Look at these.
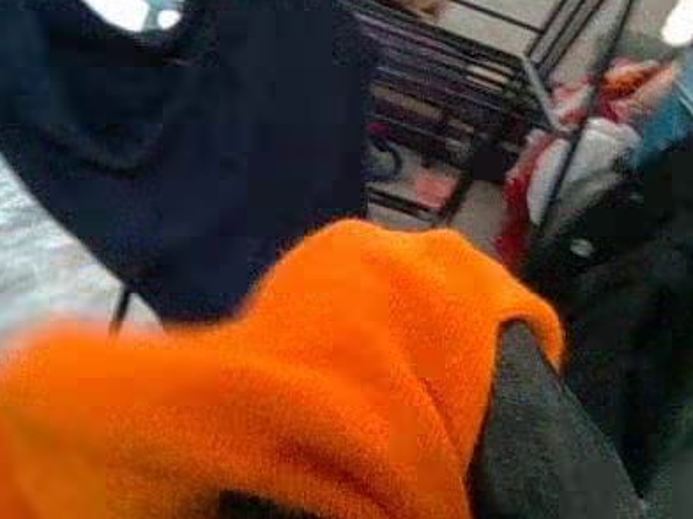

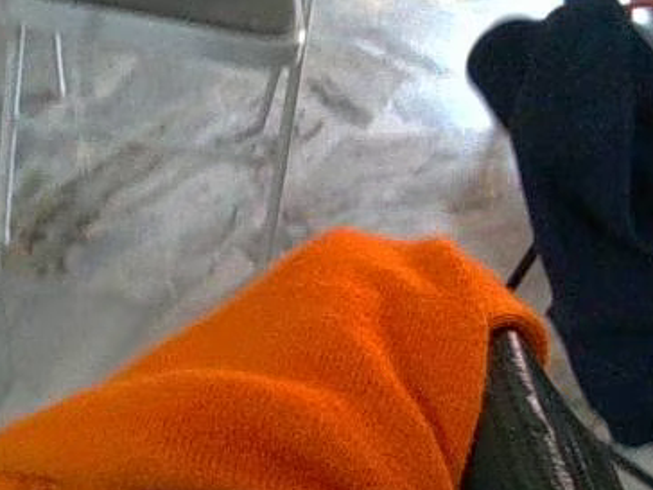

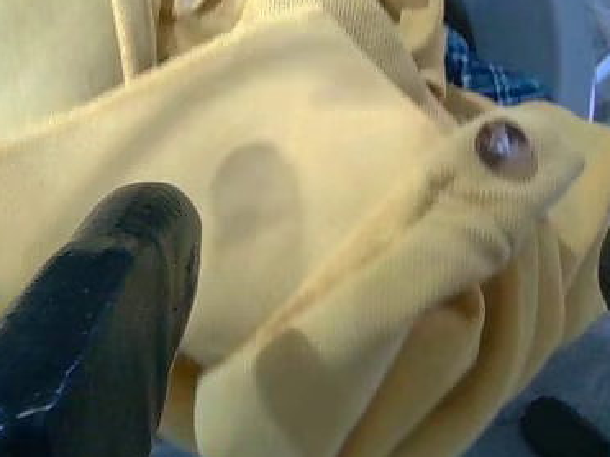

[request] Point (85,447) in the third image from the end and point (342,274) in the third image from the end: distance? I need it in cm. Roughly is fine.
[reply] 3 centimetres
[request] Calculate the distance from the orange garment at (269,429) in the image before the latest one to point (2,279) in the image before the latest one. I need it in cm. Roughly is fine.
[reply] 109 centimetres
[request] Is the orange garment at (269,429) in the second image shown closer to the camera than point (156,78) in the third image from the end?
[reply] Yes
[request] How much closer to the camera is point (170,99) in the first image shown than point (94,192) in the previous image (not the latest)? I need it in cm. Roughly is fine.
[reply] 79 centimetres
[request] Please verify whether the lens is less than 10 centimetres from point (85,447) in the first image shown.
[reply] Yes
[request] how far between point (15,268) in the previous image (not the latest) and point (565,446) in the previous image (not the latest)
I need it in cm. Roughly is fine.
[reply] 111 centimetres
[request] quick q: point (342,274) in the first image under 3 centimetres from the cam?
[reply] No
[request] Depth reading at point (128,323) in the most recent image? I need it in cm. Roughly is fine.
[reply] 7 centimetres
